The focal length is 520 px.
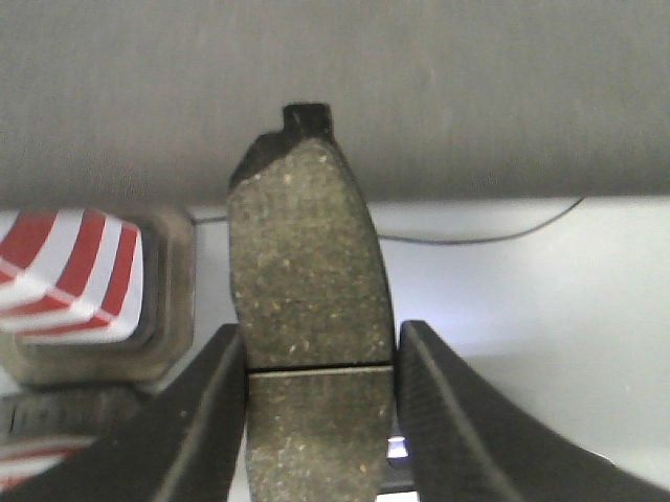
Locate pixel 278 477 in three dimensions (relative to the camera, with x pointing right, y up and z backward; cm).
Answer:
(-1.0, -5.7, -11.9)

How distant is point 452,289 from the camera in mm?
1073

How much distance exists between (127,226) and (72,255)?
20.9 cm

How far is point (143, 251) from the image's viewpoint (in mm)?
1062

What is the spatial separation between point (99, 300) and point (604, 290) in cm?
93.1

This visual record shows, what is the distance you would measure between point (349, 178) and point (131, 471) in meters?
0.070

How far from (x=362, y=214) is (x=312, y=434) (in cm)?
5.1

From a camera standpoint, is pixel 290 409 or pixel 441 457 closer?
pixel 441 457

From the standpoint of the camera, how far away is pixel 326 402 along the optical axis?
0.379 feet

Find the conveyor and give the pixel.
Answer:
(419, 94)

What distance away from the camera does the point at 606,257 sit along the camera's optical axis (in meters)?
1.010

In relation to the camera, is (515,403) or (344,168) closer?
(344,168)

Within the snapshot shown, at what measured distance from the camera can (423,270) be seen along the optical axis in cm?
108.2

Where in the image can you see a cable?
(490,241)

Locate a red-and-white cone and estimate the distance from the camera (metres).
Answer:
(62, 272), 0.774 metres

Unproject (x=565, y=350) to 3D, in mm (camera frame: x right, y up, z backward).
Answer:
(465, -236, -998)

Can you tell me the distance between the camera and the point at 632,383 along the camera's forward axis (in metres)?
0.966

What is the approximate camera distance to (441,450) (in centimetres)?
8.7

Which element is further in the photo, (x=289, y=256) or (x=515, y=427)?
(x=289, y=256)

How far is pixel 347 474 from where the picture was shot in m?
0.119
